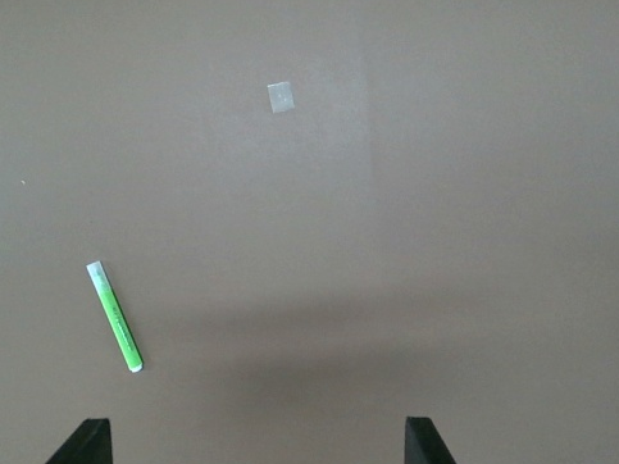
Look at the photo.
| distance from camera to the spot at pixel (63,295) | 55 cm |
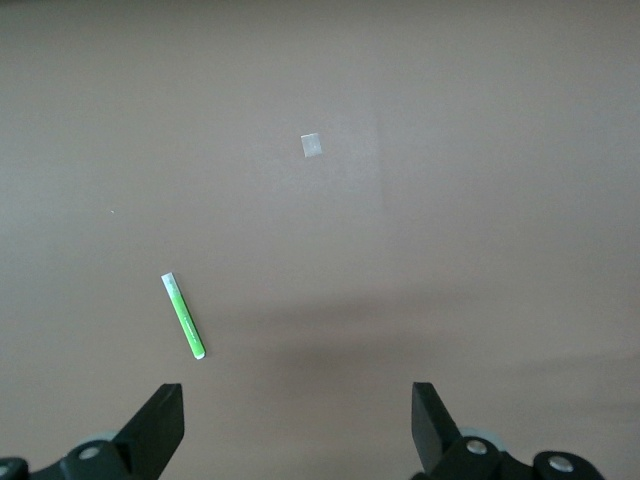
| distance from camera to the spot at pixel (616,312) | 53 cm |
